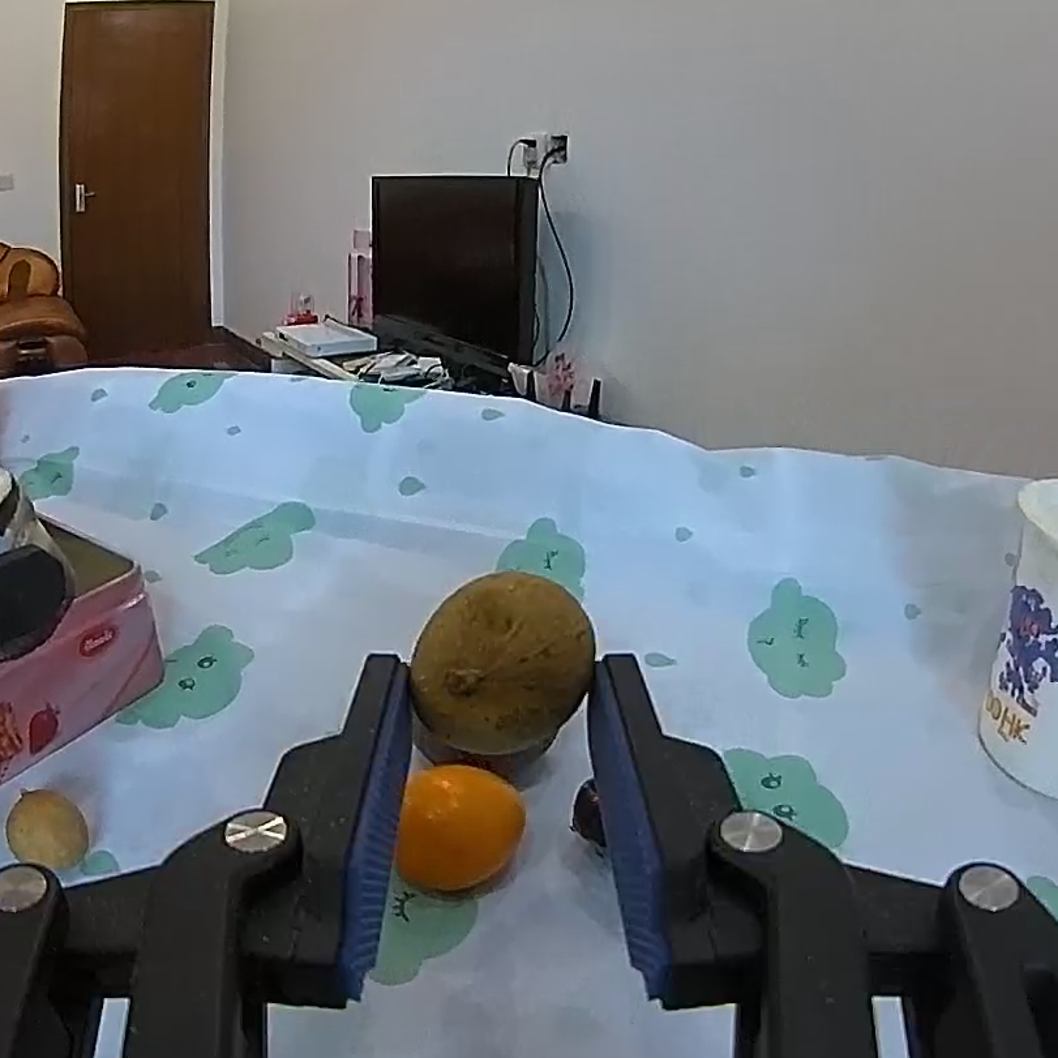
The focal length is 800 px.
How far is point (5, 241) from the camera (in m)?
3.56
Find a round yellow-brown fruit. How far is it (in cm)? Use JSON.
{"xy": [45, 830], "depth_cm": 18.1}
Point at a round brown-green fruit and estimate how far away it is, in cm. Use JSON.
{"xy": [501, 665], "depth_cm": 11.0}
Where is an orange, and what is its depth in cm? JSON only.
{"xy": [458, 825], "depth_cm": 19.5}
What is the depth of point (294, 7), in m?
3.00
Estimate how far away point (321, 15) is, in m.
2.79
